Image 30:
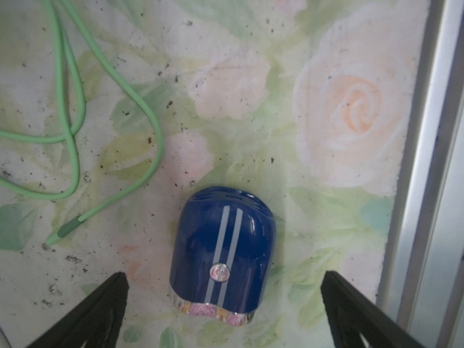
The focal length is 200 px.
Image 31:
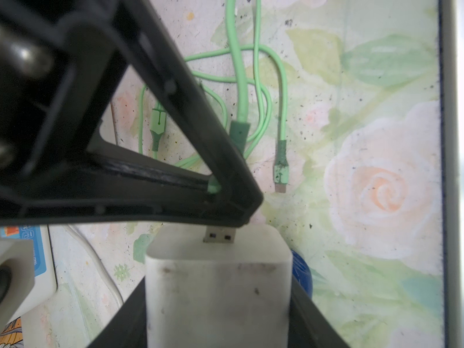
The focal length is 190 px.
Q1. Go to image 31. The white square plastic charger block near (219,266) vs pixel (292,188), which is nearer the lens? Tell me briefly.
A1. It looks like the white square plastic charger block near (219,266) is nearer.

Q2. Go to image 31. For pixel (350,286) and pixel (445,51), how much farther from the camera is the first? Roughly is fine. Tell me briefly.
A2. Around 32 millimeters, I think.

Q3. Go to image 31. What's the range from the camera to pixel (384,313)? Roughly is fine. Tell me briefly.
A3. It's 141 millimeters away.

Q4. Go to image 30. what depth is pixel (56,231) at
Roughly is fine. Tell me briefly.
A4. 141 millimeters or so.

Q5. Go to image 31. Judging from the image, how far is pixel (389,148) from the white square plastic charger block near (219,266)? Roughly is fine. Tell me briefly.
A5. It's about 130 millimeters.

